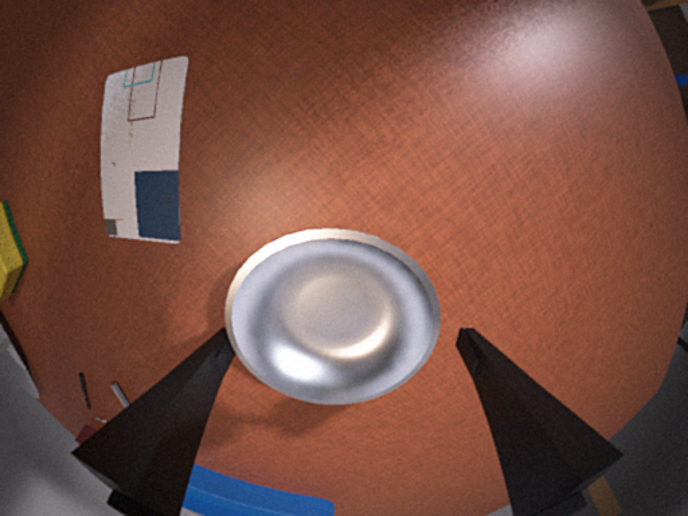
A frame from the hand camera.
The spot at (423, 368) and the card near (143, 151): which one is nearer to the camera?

the card near (143, 151)

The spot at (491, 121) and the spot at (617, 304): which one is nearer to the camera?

the spot at (491, 121)

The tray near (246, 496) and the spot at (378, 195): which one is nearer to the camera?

the spot at (378, 195)

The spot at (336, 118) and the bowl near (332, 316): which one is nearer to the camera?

the spot at (336, 118)

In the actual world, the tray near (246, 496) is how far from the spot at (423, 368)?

24.8 cm

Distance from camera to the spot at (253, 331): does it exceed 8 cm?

yep

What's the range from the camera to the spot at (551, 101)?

8.6 cm

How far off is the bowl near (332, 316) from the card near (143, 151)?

11.8 cm

